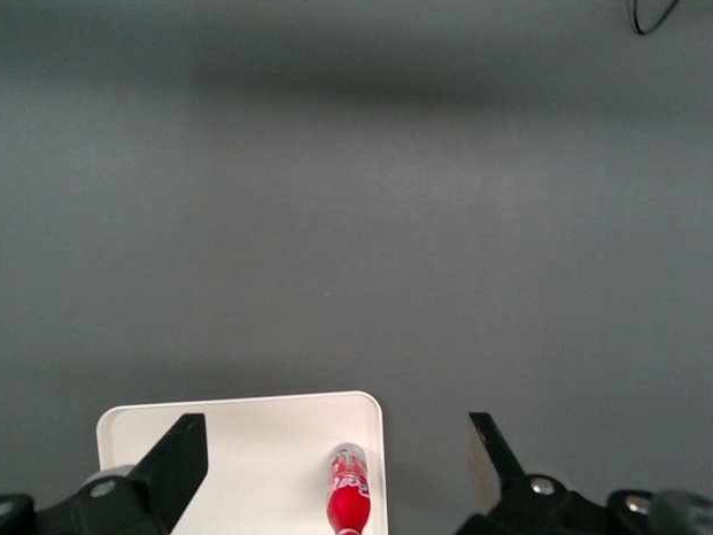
Q1. How far away does pixel (664, 23) sit from the point where this was shot in m? Just the number.
A1. 0.587

Q2. Depth order question: does pixel (107, 39) come after pixel (615, 521) going away from the camera? Yes or no?
A2. Yes

Q3. How far off is pixel (591, 67) from whoever took this picture in m? Just the number.
A3. 0.586

Q4. Please tell me the depth of pixel (307, 338) as seen from the camera. Give it in m. Just the number.
A4. 0.592

Q5. How far is pixel (404, 97) from me, looking through this camera in m? Just the number.
A5. 0.577

Q6. For this image, is pixel (131, 277) less than 0.2 m away from the camera? Yes or no?
A6. No

